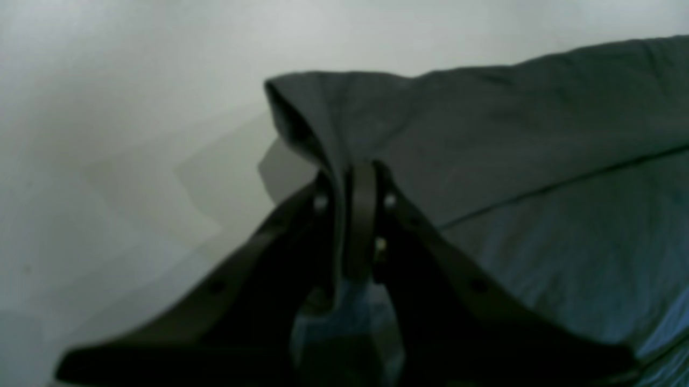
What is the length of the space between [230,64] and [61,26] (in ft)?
0.184

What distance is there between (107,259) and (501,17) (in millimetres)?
210

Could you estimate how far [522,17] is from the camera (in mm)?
152

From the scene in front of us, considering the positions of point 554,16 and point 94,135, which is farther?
point 554,16

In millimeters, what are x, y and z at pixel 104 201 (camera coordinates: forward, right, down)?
(109, -92, 2)

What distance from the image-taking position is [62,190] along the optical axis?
10.5 cm

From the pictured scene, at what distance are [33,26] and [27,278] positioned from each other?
9.0 cm

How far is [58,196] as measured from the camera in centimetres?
10.5

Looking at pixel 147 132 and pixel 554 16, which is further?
pixel 554 16

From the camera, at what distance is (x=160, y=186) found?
0.113 m

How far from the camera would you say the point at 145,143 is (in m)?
0.110

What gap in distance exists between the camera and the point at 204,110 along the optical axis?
11.5 centimetres

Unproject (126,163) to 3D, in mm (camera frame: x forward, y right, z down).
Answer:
(109, -84, -13)

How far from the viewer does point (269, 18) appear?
0.118 m

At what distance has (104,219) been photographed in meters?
0.110

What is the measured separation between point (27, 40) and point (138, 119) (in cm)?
4.2

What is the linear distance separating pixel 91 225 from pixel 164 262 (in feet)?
0.095

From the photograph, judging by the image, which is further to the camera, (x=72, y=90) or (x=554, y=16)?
(x=554, y=16)

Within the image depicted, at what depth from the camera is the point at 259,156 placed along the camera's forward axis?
121 millimetres

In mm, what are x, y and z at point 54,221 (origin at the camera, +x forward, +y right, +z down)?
(106, -109, 9)

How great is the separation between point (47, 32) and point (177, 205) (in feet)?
0.238
